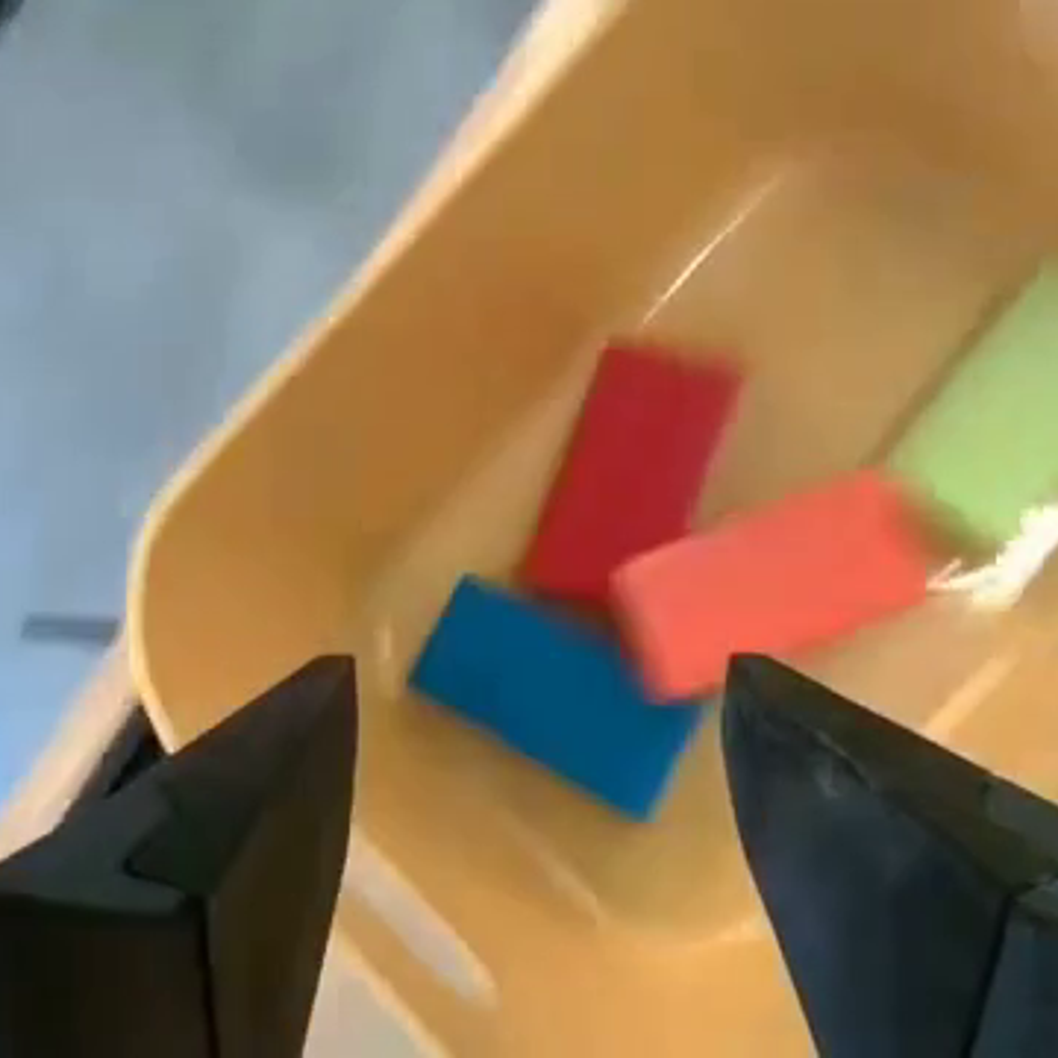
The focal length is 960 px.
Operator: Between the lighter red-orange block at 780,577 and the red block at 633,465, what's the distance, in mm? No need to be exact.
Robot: 39
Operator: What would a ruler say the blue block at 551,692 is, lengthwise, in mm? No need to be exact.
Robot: 58
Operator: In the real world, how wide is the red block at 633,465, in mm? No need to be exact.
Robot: 30
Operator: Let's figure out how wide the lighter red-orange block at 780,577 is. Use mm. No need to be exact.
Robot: 29
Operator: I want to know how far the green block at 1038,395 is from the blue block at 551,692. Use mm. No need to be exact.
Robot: 114
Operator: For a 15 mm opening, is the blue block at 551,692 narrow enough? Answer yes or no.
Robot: No
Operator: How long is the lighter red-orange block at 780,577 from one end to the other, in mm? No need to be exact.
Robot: 62
